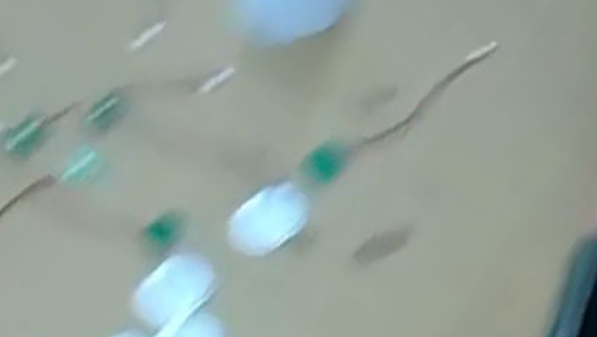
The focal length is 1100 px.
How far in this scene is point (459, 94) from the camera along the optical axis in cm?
45.7

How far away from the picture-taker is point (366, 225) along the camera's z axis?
438 mm

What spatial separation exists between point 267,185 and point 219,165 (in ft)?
0.074

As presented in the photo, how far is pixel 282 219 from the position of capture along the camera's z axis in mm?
441

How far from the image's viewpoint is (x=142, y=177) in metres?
0.453

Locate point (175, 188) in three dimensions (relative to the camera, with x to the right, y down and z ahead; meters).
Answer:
(-0.050, 0.008, 0.451)

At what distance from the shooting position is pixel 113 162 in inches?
17.93

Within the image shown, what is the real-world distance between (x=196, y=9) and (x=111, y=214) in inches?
3.82

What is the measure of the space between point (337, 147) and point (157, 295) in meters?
0.094

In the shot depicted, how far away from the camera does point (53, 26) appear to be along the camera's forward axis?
0.481m

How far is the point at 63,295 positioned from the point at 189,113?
9.1cm

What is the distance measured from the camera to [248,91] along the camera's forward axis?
1.525 ft

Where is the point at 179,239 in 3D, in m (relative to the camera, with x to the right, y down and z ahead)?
(-0.047, 0.028, 0.440)

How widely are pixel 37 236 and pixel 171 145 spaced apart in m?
0.065

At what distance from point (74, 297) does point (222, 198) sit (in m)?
0.070

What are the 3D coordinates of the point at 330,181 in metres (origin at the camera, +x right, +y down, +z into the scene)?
(0.013, 0.005, 0.447)

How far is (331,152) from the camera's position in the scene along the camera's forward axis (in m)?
0.451

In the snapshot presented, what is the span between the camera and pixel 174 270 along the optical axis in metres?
0.434
